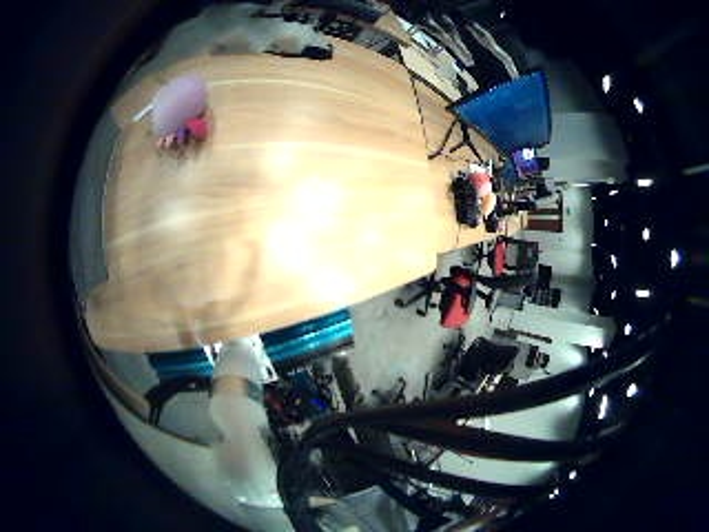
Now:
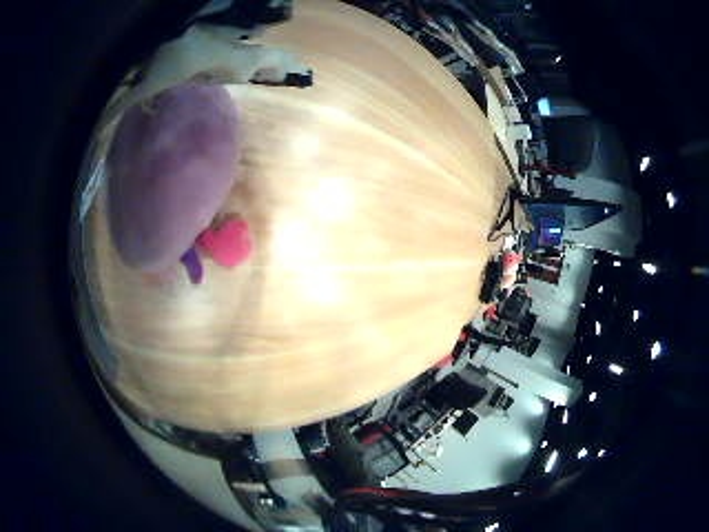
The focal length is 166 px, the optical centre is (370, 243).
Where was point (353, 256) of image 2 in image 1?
[269, 134]
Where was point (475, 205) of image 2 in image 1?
[390, 111]
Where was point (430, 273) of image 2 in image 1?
[350, 154]
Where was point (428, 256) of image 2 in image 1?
[341, 140]
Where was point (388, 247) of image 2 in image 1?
[296, 130]
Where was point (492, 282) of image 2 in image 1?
[462, 198]
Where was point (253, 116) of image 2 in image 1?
[214, 87]
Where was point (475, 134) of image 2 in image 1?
[375, 67]
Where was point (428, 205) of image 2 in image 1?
[329, 107]
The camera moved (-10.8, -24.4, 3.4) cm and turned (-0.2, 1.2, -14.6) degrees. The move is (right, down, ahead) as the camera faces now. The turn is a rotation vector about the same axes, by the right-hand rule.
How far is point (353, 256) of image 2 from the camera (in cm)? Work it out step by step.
Same point in image 1: (269, 134)
Lens distortion: too large to triangulate
Estimated depth ~ 18.9 cm
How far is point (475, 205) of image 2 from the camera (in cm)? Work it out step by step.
Same point in image 1: (390, 111)
Lens distortion: too large to triangulate
Estimated depth ~ 33.9 cm
